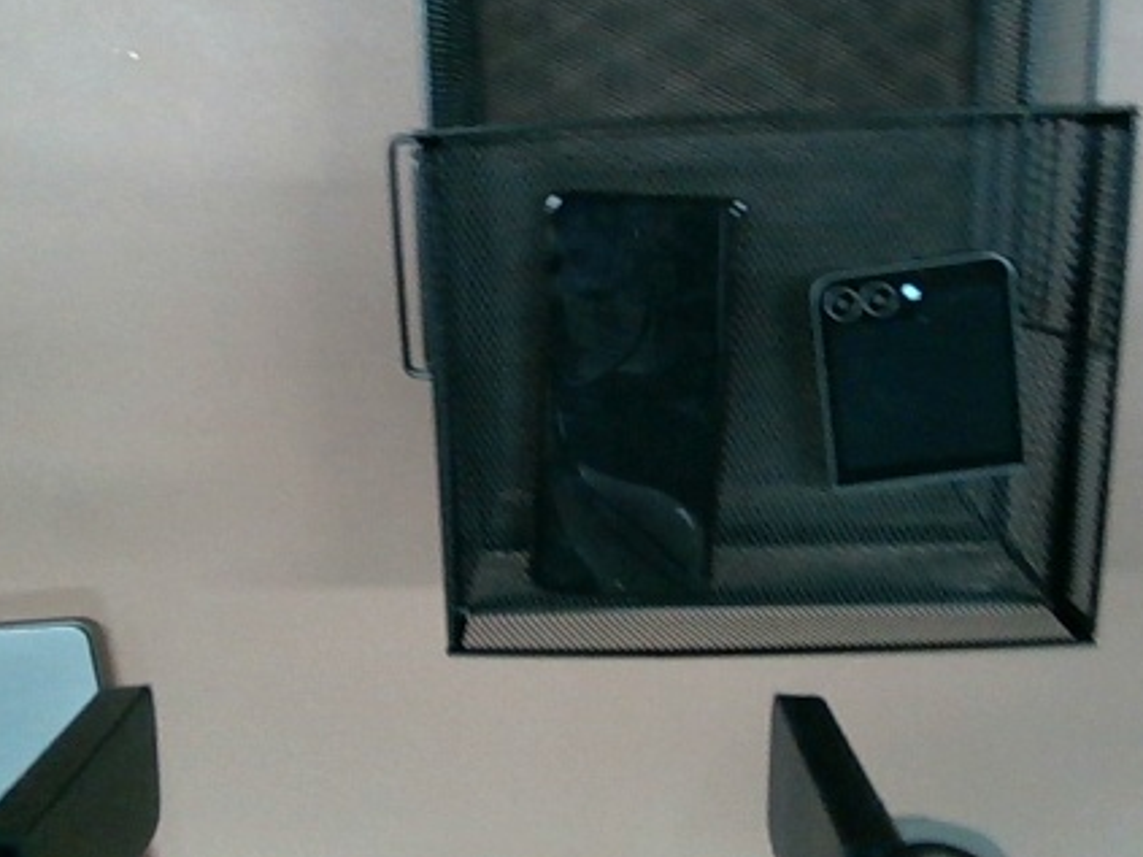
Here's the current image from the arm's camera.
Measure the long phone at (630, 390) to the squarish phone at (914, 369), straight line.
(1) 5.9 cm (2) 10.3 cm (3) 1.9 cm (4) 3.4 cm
2
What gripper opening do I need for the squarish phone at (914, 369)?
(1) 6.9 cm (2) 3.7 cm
1
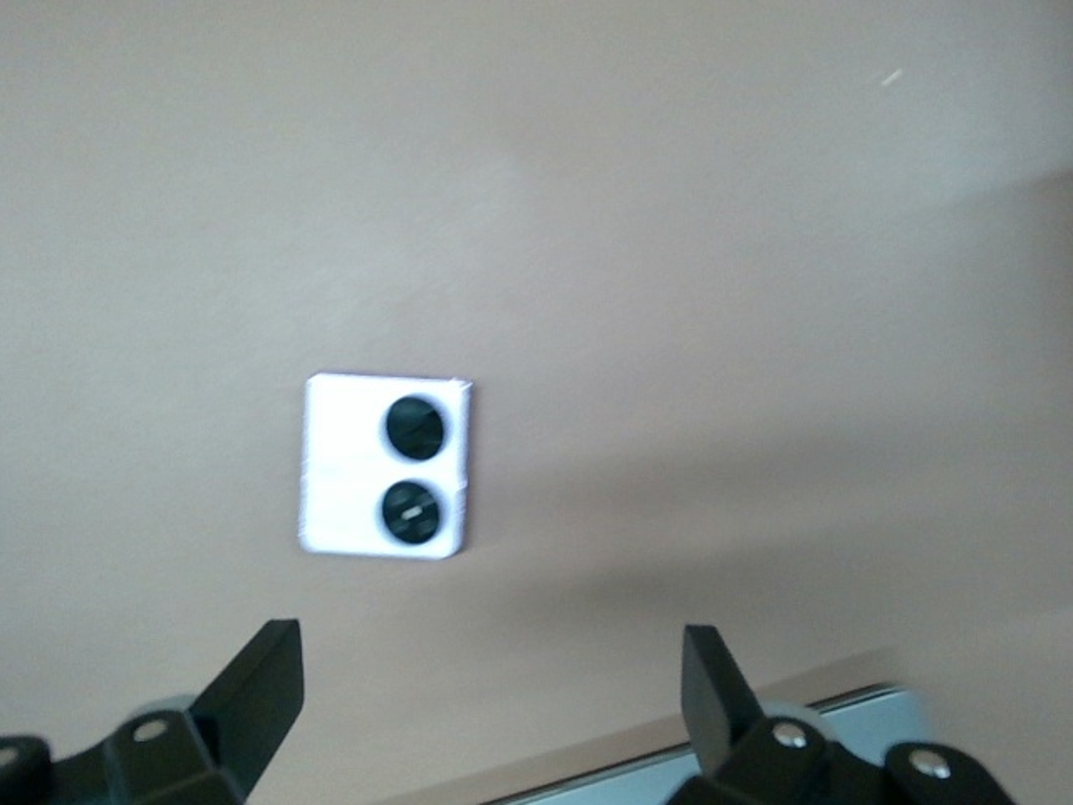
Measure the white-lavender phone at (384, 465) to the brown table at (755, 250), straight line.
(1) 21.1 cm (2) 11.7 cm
1
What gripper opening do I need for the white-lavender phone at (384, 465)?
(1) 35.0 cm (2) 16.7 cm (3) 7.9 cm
3
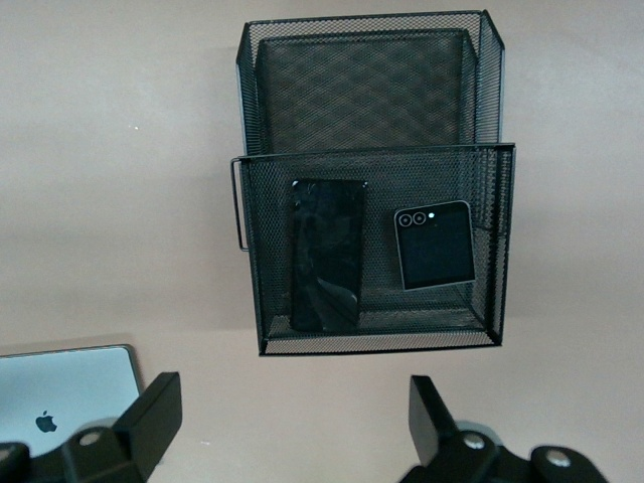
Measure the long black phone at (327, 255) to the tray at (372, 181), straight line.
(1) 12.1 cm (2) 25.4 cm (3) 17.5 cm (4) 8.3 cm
4
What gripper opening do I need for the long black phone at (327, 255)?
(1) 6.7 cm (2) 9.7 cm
1
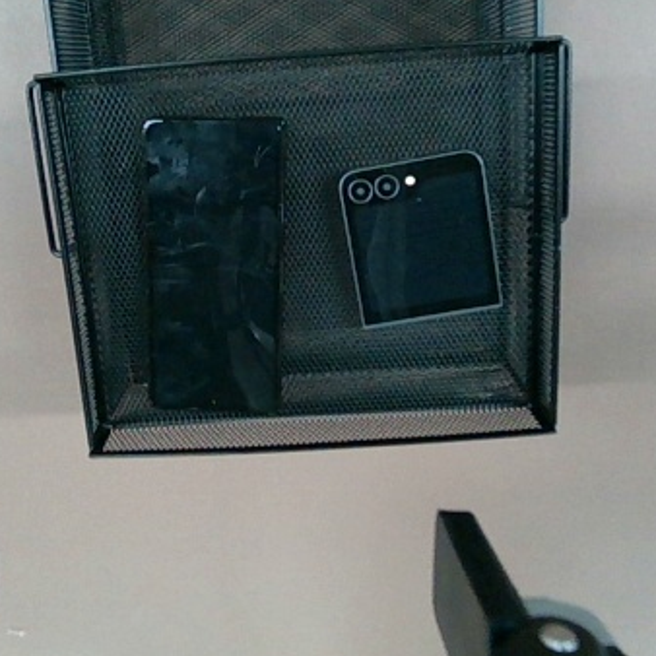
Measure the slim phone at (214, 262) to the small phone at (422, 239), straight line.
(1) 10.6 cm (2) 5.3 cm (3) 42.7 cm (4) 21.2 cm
1
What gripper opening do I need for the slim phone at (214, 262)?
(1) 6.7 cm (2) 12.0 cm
1
